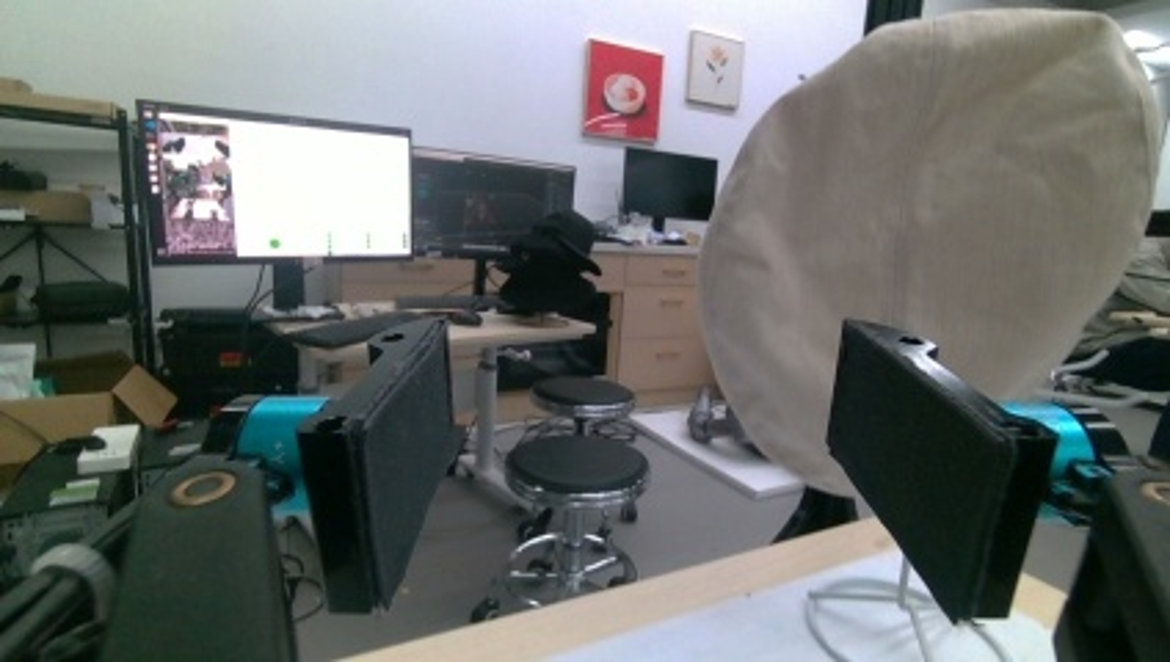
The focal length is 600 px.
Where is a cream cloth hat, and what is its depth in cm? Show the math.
Location: (953, 219)
Endpoints: (807, 81), (1025, 392)
Span in the image = sqrt((1025 - 807)^2 + (392 - 81)^2) = 380 px
True span ≈ 19.2 cm
Distance from the camera = focal length * true span / span in the image = 600 * 19.2 / 380 = 30.3 cm
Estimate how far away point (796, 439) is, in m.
0.332
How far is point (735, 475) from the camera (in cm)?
223.2
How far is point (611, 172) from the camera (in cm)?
339.3
